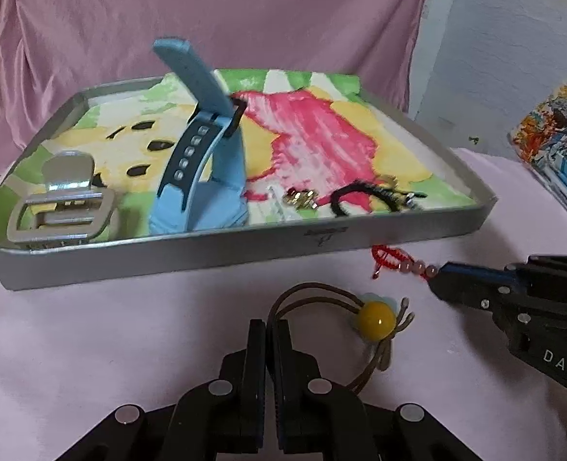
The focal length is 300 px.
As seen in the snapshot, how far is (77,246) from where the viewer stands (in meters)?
0.105

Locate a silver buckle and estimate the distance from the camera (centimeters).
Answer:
(59, 211), 13.3 centimeters

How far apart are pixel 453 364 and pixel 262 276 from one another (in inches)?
4.55

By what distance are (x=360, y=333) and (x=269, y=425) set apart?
58 mm

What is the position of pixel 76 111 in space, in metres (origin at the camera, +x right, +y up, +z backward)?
(-0.212, 0.131, -0.238)

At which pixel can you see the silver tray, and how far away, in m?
(223, 254), 0.141 m

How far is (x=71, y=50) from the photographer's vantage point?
1.822ft

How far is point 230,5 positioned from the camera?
0.693 meters

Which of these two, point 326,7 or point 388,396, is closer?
point 388,396

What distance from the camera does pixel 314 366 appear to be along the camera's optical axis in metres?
0.086

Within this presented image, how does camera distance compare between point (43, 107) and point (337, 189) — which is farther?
point (43, 107)

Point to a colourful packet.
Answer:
[562,148]

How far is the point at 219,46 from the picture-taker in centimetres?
77.1

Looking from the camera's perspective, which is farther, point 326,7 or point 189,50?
point 326,7

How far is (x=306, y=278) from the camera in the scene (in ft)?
0.507

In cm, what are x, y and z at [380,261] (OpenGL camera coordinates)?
(5.8, -1.8, -17.1)

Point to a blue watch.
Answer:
[199, 167]

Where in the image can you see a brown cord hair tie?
(375, 319)

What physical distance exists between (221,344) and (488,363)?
0.497ft

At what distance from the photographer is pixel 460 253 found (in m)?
0.197

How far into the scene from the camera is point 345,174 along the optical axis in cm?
23.2

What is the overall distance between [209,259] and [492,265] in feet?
0.691
